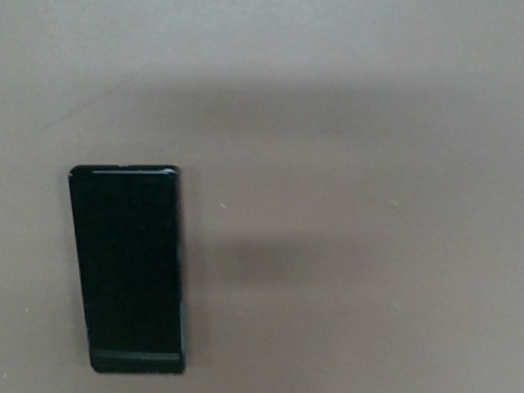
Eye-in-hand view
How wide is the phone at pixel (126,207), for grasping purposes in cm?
7.1 cm

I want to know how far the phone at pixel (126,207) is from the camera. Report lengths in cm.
36.5 cm

